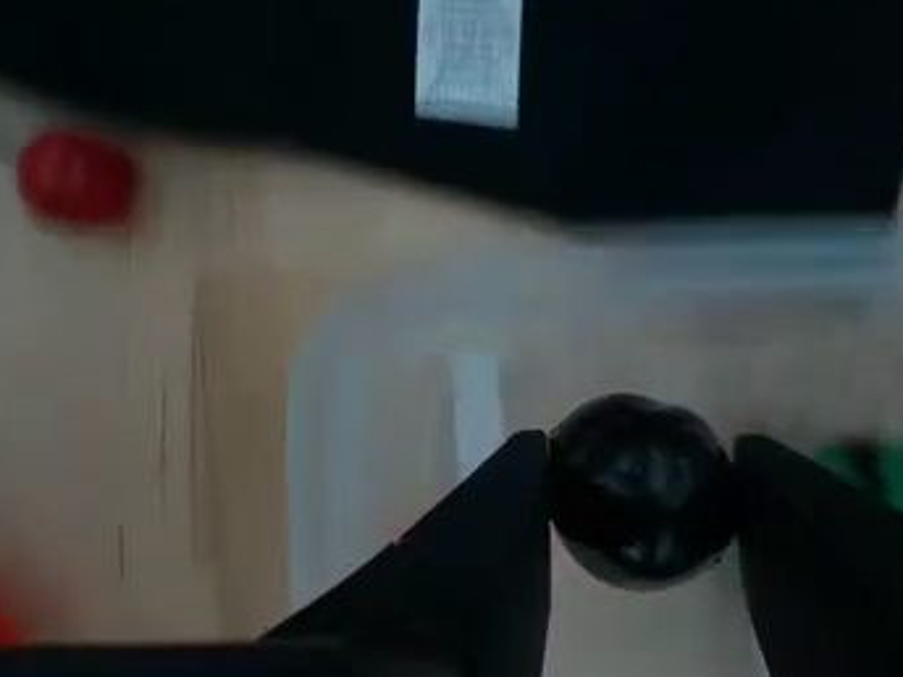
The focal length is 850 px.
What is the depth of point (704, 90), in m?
0.215
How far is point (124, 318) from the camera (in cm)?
20.3
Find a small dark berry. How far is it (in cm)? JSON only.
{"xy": [641, 492], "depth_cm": 10.0}
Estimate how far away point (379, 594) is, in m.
0.066
